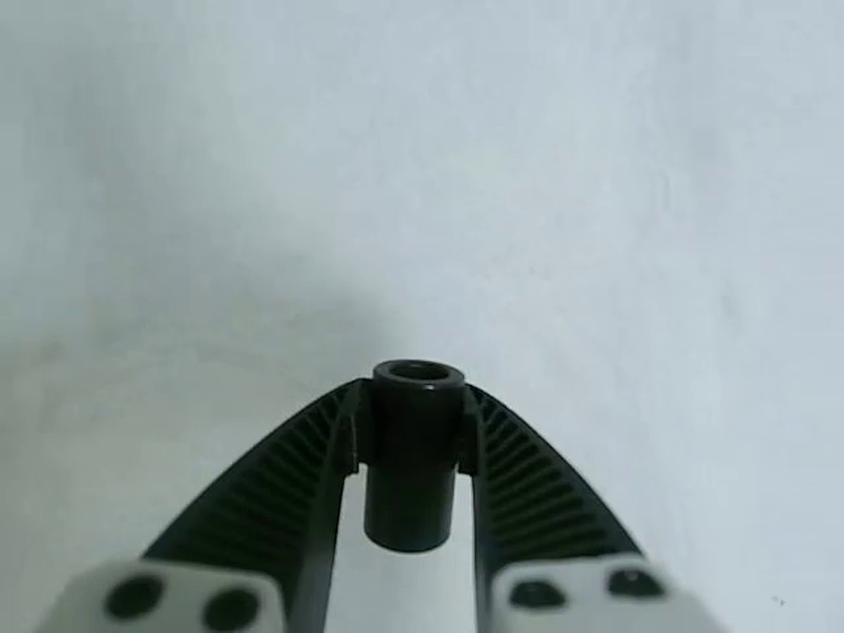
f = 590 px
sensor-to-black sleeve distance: 12.2 centimeters.
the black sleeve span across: 2.0 centimeters.
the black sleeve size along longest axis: 4.1 centimeters.
